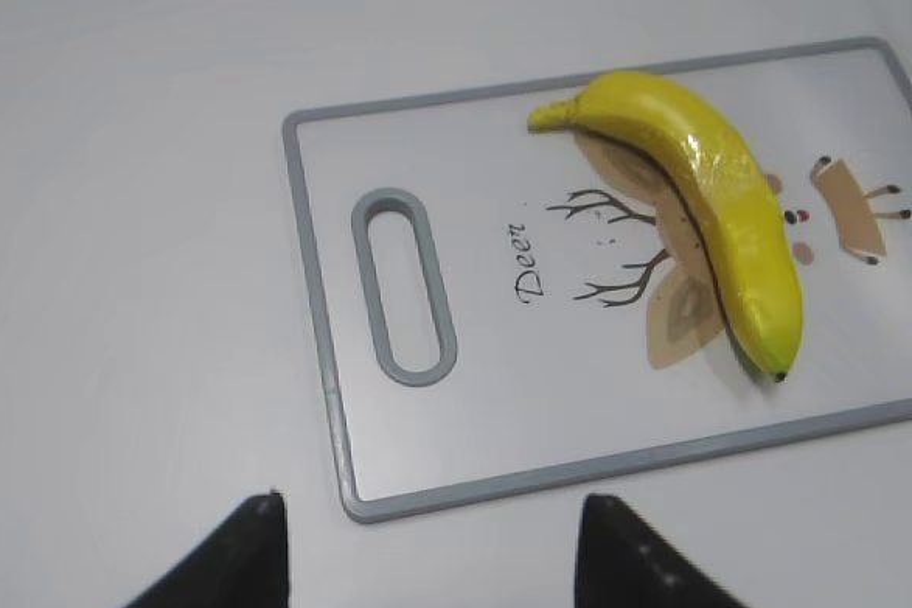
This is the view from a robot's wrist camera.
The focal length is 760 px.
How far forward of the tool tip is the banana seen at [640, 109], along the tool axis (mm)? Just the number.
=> 306
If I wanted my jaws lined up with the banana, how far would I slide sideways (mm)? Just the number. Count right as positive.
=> +108
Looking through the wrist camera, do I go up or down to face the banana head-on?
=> up
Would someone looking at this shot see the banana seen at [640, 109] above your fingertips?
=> yes
